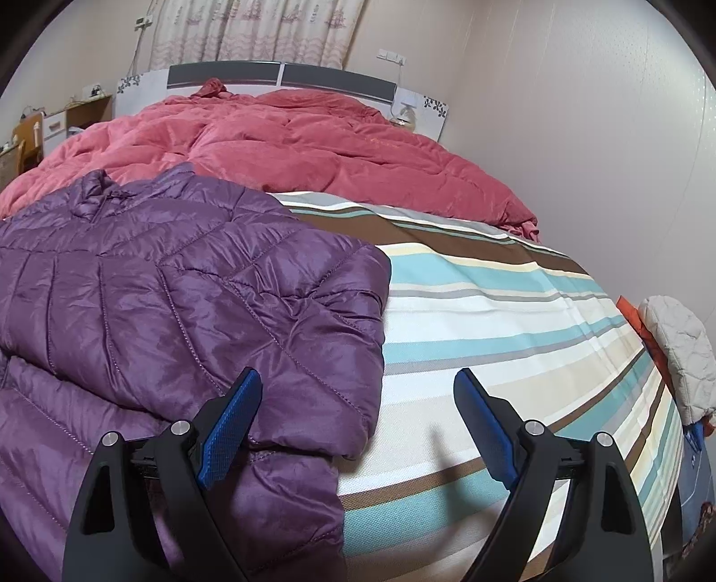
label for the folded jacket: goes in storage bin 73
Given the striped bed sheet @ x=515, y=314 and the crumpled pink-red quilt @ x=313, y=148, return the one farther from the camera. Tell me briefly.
Farther: the crumpled pink-red quilt

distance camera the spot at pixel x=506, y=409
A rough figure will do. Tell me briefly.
Approximately 79 mm.

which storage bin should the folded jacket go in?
it should go in storage bin 73.

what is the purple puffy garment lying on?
it's lying on the bed with the striped sheet.

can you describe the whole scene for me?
a purple quilted puffer garment is laid out on a bed with a striped sheet, and a bunched-up pink-red quilt sits toward the headboard. two dark gripper fingers with blue pads reach in from the bottom. behind the bed there are pale walls and a patterned curtain, and some more clothing is piled off to the right.

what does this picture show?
it shows a gripper over a bed with a purple puffer garment, a striped sheet and a pink-red quilt on it.

